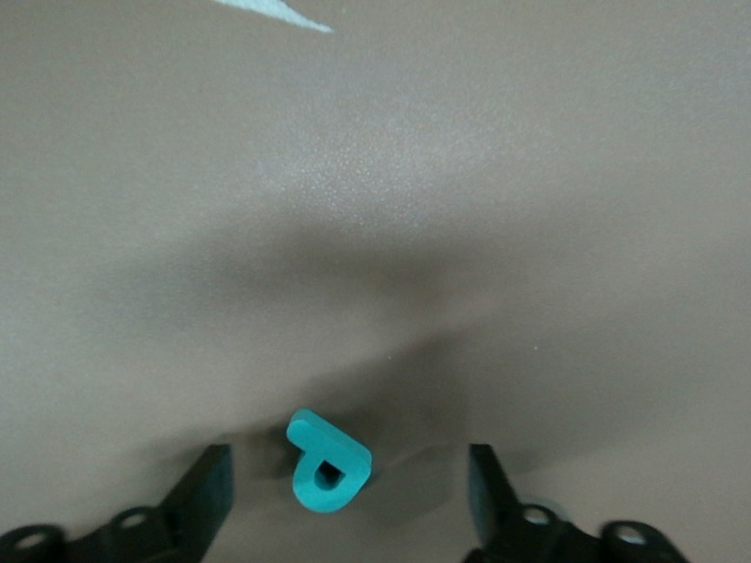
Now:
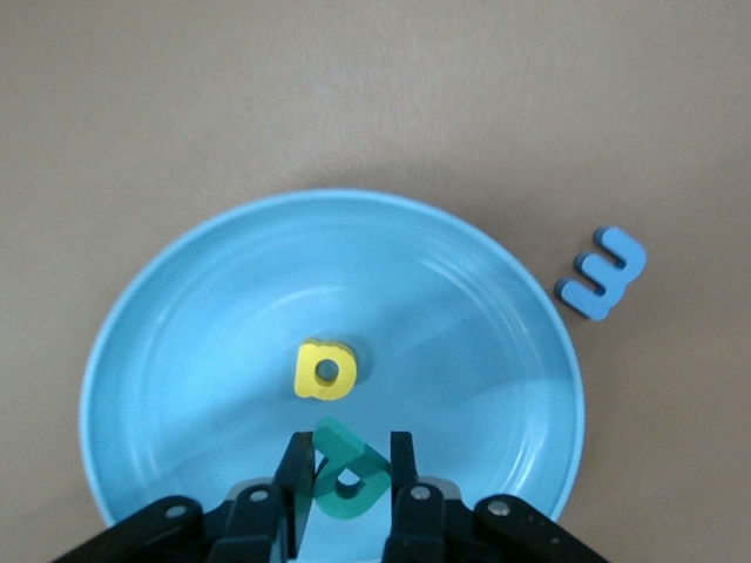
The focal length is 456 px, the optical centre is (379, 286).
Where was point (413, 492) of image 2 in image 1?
on the gripper
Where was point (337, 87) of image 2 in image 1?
[47, 441]
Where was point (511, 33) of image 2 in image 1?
[253, 399]
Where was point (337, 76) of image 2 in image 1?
[48, 430]
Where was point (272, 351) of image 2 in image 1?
out of view
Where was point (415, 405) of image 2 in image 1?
out of view
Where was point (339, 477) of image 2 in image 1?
moved
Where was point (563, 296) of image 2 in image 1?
out of view
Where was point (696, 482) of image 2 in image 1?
out of view
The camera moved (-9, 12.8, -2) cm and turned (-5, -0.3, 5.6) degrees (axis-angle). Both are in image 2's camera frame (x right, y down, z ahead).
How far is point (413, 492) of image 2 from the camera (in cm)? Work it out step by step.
Same point in image 1: it moves with the camera, so can't triangulate
Estimated depth ~ 11.7 cm
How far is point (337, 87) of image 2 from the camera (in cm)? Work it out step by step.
Same point in image 1: (47, 441)
Lens distortion: small
With the camera's turn undone = (47, 441) rotated by (5, 0.3, -5.6) degrees = (74, 428)
Shift in y = 428 - 87 = 341 px
Pixels from centre = 428 - 286 = 142 px
Depth = (focal length * move down - pixels from centre * move ahead) / shift = (456 * 12.8 - 142 * (-2)) / 341 = (5836.8 - (-284)) / 341 = 6120.8 / 341 = 17.9 cm
